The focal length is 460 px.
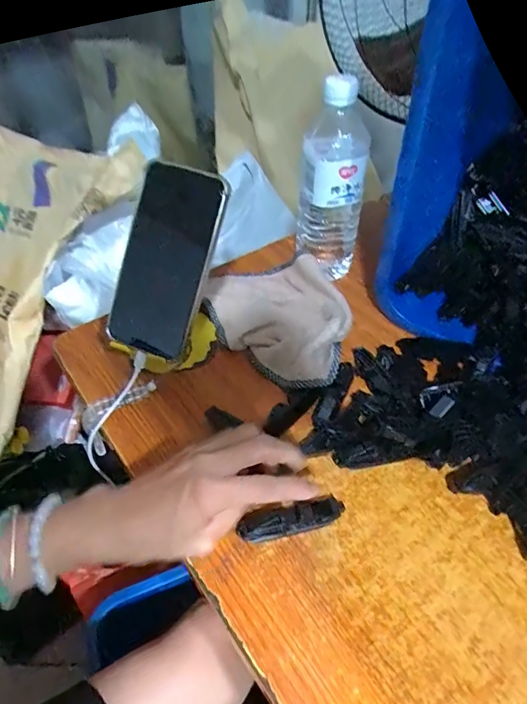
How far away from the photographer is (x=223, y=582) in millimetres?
321

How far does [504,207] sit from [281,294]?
0.259 m

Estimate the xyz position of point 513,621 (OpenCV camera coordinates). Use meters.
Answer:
(0.165, 0.178, 0.303)

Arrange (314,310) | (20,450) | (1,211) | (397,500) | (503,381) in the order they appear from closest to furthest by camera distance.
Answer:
(397,500), (503,381), (314,310), (20,450), (1,211)

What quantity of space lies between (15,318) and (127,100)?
2.903ft

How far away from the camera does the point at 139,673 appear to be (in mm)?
423

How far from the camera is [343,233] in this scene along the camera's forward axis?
1.712ft

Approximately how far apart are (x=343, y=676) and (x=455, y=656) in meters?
0.073

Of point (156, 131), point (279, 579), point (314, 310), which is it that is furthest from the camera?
point (156, 131)

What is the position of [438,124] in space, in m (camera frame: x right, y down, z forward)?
(0.150, -0.194, 0.393)

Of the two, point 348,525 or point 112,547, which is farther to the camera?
point 348,525

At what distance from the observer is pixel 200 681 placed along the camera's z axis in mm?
422

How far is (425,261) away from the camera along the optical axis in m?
0.529

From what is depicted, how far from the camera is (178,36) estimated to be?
1420 mm

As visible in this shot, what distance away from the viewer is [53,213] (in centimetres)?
78.9

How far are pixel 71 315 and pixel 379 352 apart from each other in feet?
1.252

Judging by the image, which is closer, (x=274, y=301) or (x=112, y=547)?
(x=112, y=547)

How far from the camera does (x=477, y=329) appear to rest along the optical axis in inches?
18.97

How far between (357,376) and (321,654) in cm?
23.1

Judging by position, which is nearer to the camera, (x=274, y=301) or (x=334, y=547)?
(x=334, y=547)

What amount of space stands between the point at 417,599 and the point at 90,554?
0.221 metres

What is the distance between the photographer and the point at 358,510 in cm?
35.7

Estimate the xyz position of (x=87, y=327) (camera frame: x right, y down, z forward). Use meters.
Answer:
(-0.194, -0.027, 0.505)
